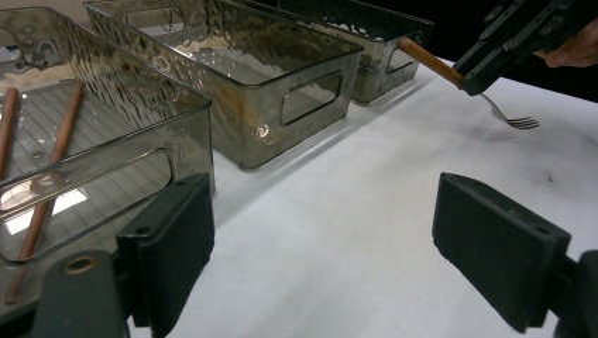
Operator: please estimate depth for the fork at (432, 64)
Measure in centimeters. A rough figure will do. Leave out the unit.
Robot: 26
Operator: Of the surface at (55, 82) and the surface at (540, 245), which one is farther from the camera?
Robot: surface at (55, 82)
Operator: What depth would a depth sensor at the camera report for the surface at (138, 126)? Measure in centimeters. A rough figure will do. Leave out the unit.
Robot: 27
